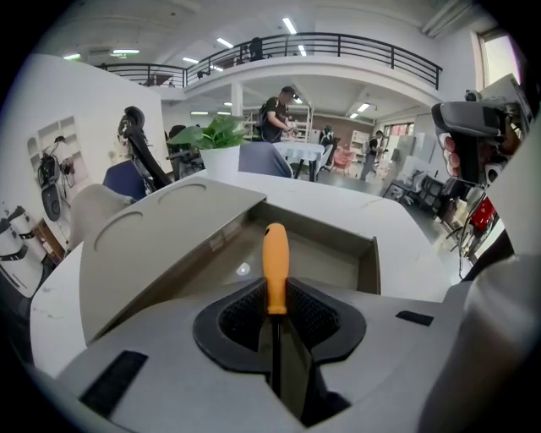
Question: How far is the orange handle seen at column 275, row 266 from me, looking through this camera?
A. 6 centimetres B. 10 centimetres
Answer: B

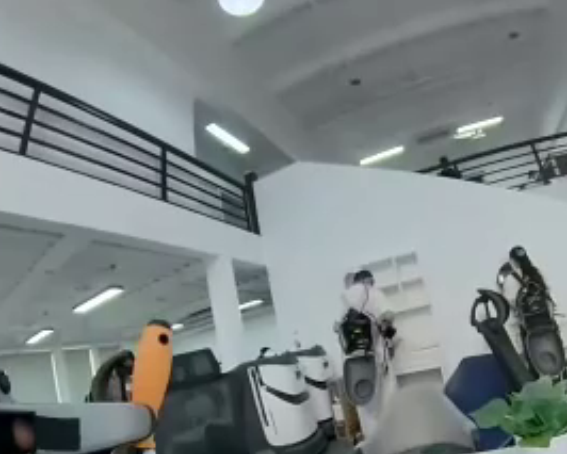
Question: How far is the orange handle seen at column 148, row 365 from me, looking through this camera?
A. 23 centimetres B. 15 centimetres C. 11 centimetres D. 7 centimetres
Answer: A

